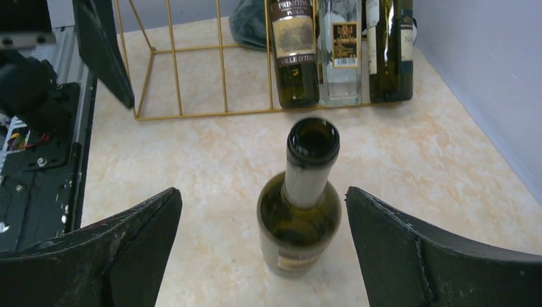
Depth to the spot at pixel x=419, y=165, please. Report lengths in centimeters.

Its depth is about 47 cm.

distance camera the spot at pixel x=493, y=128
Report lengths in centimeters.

Close to 50 cm.

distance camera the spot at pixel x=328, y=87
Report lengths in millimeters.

478 mm.

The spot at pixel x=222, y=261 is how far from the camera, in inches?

Estimated at 15 in.

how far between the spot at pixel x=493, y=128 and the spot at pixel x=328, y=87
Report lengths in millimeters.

roughly 314 mm

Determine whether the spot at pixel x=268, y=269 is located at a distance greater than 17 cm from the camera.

yes

